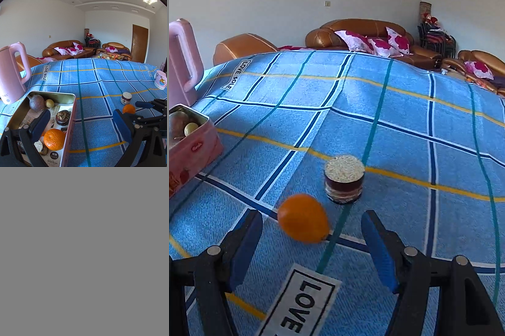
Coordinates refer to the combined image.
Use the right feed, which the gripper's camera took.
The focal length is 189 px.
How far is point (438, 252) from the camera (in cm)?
11.2
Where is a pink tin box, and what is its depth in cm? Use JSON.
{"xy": [186, 164], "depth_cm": 18.1}
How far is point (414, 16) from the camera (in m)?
2.51
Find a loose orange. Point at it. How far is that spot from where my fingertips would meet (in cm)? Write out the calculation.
Where the fingertips would meet: at (312, 215), depth ≈ 12.9 cm
Loose orange: at (303, 222), depth ≈ 12.3 cm
Ahead = object depth − fingertip depth = 12.3 − 12.9 = -0.6 cm
Right of the fingertips ≈ -0.6 cm
Down from the fingertips ≈ 0.3 cm
Total distance = √(ahead² + right² + down²) = √((-0.6)² + (-0.6)² + 0.3²) = 0.9 cm
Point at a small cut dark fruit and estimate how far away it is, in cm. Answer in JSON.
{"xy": [344, 179], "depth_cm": 14.2}
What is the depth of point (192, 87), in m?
0.33
